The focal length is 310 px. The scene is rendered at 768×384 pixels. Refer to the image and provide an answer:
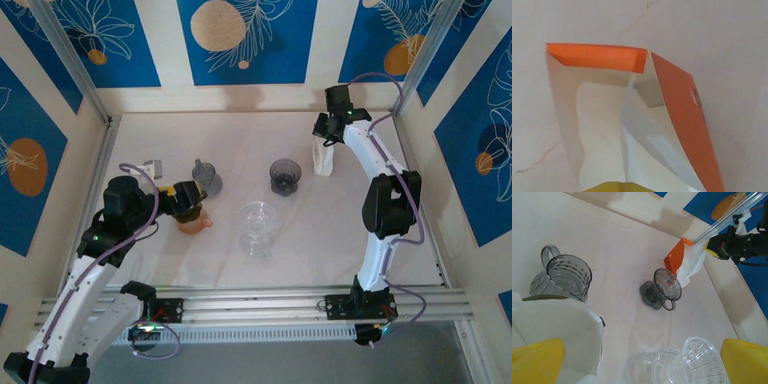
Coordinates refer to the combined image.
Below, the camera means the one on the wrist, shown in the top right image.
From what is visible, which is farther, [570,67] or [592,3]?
[592,3]

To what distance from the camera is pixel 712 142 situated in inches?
9.94

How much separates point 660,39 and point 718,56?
0.166 feet

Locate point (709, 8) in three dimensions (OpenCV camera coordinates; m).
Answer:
(0.060, -0.076, 0.266)

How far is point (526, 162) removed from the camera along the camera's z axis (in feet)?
0.885

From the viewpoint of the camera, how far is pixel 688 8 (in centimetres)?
26.9

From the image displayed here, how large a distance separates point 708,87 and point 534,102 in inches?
6.12

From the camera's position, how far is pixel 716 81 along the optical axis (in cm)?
25.8

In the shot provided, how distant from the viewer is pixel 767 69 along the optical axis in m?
0.254

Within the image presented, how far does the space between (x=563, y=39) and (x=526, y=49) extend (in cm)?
3.8

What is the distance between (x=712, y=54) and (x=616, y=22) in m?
0.089

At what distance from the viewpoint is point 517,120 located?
10.85 inches

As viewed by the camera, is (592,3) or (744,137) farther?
(592,3)

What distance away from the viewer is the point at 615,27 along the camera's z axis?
0.901 feet

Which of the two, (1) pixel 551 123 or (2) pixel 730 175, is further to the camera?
(1) pixel 551 123

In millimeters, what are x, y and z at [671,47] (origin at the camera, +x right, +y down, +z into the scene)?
(27, -42, 266)

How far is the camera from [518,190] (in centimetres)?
26.8
